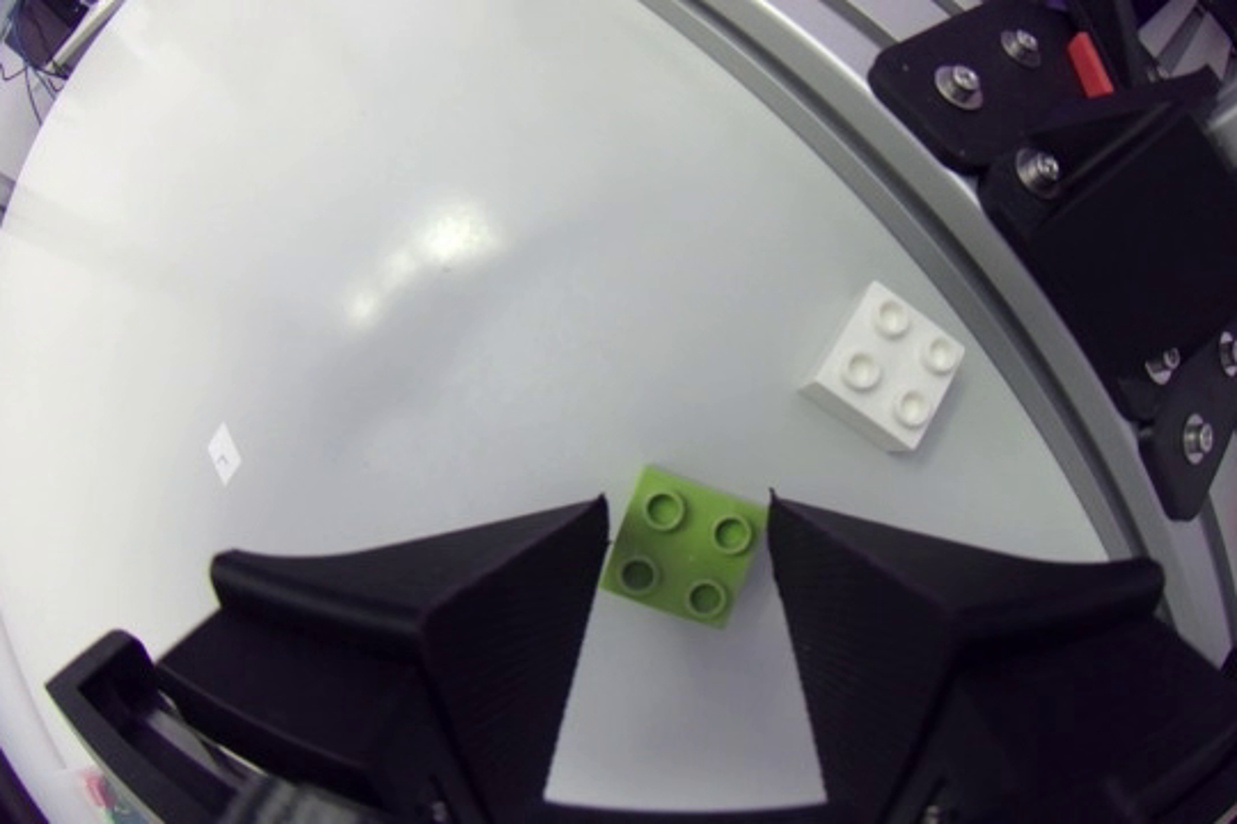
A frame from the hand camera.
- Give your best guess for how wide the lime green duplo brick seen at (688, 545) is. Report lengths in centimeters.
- about 3.1 cm
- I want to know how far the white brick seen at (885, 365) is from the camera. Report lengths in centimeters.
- about 12.2 cm
